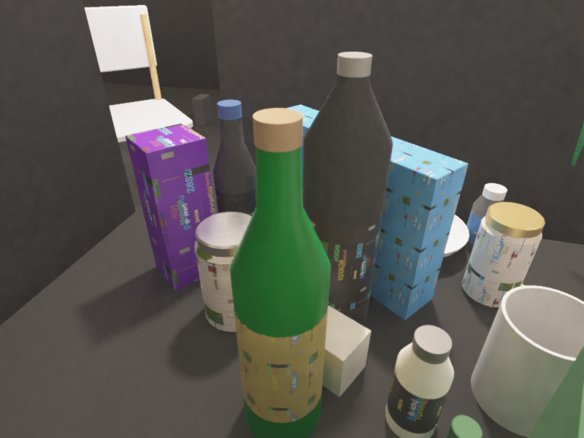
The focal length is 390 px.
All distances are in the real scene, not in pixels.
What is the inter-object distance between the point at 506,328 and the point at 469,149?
65.0 cm

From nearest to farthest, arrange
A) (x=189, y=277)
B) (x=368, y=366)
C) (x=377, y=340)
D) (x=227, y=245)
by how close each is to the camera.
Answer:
(x=227, y=245)
(x=368, y=366)
(x=377, y=340)
(x=189, y=277)

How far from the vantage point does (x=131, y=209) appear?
0.869 m

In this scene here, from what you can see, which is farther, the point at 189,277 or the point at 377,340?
the point at 189,277

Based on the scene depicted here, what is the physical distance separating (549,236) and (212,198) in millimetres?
865

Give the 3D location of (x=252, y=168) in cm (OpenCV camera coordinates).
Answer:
(-5.4, -6.9, 53.3)

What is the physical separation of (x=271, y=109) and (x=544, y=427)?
9.30 inches

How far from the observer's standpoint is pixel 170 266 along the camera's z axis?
20.20 inches

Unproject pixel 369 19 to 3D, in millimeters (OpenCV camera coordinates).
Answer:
(163, -419, 818)

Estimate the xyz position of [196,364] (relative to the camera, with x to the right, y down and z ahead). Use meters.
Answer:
(-0.107, 0.164, 0.438)

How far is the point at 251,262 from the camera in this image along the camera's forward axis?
26.5 centimetres

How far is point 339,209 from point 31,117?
0.521 meters

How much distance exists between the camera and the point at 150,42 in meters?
1.706

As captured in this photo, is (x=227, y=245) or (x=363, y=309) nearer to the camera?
(x=227, y=245)

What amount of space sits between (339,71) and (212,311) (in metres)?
0.299

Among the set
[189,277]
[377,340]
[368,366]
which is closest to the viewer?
[368,366]

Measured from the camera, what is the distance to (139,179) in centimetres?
48.8

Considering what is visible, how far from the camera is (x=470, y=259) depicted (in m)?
0.516

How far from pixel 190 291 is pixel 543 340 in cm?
42.3

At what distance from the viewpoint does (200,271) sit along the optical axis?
17.36 inches

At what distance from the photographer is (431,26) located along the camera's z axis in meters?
0.795

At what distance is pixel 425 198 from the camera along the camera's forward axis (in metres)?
0.403

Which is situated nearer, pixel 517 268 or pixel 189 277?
pixel 517 268
